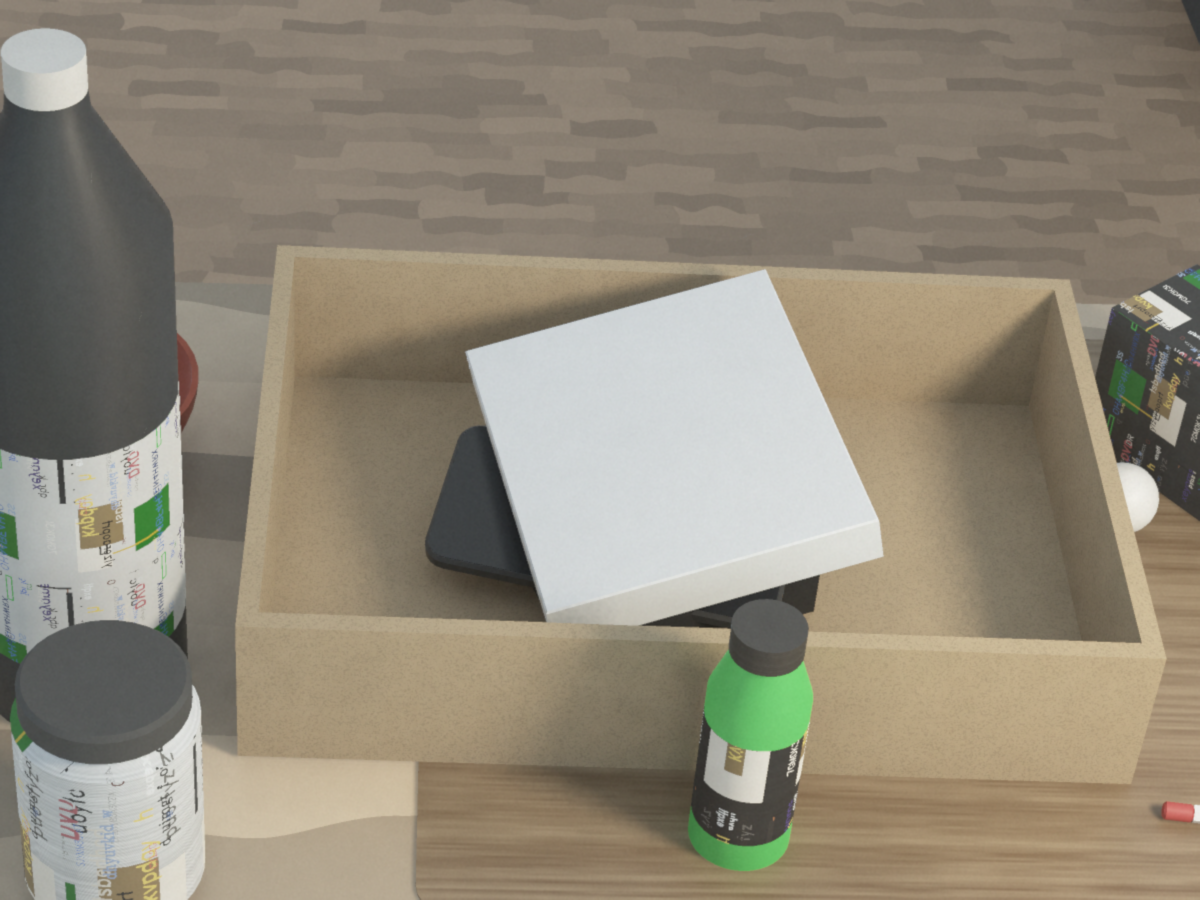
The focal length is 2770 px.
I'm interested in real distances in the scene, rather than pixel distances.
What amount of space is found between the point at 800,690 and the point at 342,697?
0.635 feet

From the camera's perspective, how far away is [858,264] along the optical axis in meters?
2.78

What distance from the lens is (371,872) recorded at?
1.12 metres

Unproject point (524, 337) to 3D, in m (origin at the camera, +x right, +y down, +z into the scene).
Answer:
(-0.035, -0.052, 1.281)

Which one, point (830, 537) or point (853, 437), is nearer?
point (830, 537)

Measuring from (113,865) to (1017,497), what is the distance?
486 mm

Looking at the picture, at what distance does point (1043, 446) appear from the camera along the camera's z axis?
1.34 meters

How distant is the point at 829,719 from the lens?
1.16 meters

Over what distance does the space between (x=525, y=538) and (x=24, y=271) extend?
269 mm

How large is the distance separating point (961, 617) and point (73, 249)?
17.92 inches

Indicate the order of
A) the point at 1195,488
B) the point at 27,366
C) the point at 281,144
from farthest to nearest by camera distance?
the point at 281,144
the point at 1195,488
the point at 27,366

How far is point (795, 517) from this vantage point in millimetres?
1169

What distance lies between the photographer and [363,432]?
52.11 inches

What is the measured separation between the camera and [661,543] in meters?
1.17

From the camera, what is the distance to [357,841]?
1132mm

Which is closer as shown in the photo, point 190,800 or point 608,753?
point 190,800

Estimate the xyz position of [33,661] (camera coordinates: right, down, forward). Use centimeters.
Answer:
(-21.3, 8.0, 104.4)

